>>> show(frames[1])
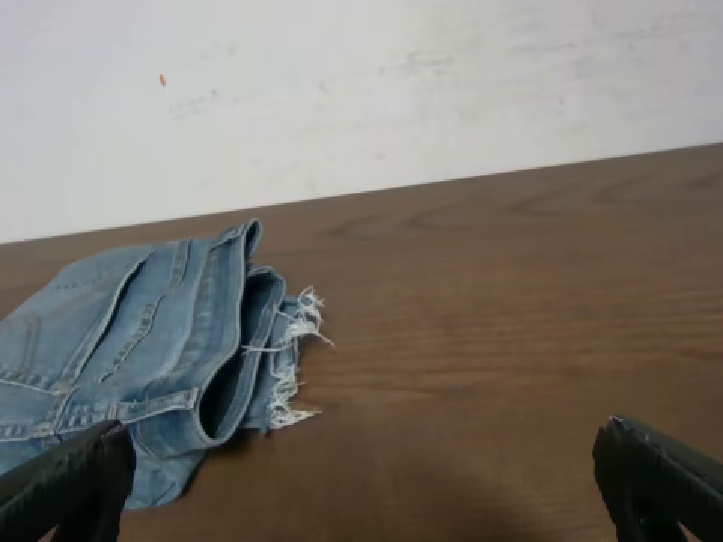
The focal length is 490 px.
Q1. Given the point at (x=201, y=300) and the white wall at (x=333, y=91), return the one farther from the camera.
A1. The white wall at (x=333, y=91).

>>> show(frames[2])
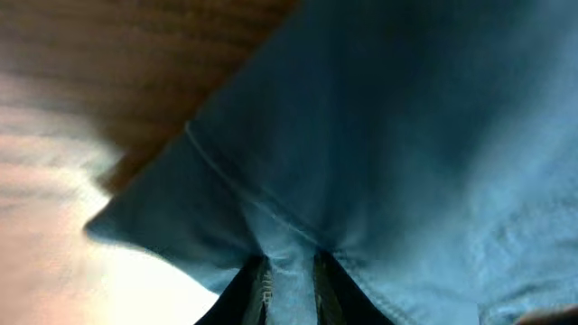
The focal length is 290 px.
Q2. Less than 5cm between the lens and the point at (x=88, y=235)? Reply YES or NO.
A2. NO

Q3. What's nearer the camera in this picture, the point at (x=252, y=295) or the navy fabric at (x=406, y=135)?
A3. The point at (x=252, y=295) is closer to the camera.

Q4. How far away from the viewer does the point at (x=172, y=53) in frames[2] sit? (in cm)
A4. 6.8cm.

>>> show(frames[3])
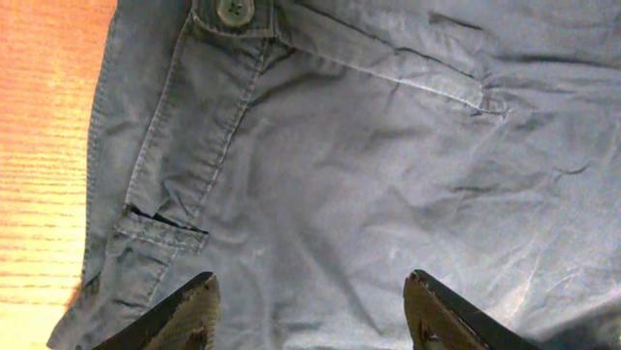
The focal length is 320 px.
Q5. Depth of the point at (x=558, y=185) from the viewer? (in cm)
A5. 24.7cm from the camera.

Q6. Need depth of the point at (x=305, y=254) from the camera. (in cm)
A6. Roughly 20.0cm.

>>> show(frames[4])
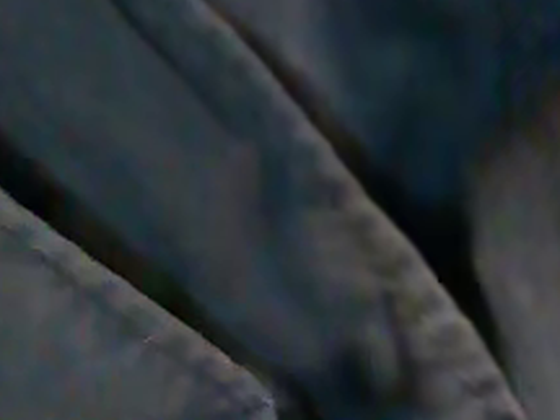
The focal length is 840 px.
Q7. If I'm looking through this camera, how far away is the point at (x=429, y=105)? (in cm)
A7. 11.4cm from the camera.

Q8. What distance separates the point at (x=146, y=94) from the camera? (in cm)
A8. I'd estimate 10.7cm.

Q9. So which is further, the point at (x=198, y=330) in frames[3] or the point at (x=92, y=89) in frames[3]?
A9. Farther: the point at (x=92, y=89) in frames[3]

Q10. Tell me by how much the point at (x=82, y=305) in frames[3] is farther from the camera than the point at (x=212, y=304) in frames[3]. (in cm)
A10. It's 7.9cm farther away.

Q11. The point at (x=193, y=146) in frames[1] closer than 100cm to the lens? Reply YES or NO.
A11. YES

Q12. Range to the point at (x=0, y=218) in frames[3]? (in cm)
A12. Depth: 15.1cm.

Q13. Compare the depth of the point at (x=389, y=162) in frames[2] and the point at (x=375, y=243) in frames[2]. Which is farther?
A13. It's the point at (x=375, y=243) in frames[2].

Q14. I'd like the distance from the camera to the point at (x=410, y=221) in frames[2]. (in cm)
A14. About 12.0cm.

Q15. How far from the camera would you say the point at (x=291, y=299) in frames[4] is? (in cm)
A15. The depth is 11.3cm.

